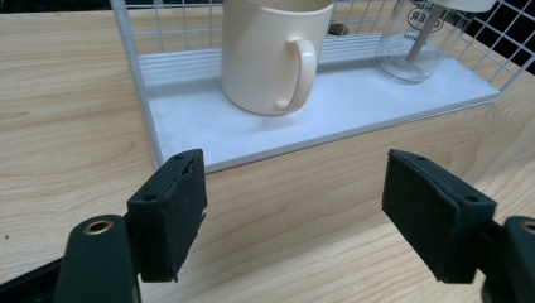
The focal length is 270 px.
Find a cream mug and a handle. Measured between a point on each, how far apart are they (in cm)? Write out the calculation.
Cream mug: at (274, 28), depth ≈ 17.8 cm
Handle: at (299, 44), depth ≈ 17.4 cm
Offset across the image ≈ 2.0 cm
Depth offset = 17.8 − 17.4 = 0.4 cm
Distance = √(offset across the image² + depth offset²) = √(2.0² + 0.4²) = 2.0 cm
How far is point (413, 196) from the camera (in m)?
0.084
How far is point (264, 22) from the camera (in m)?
0.176
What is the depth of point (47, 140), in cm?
21.1
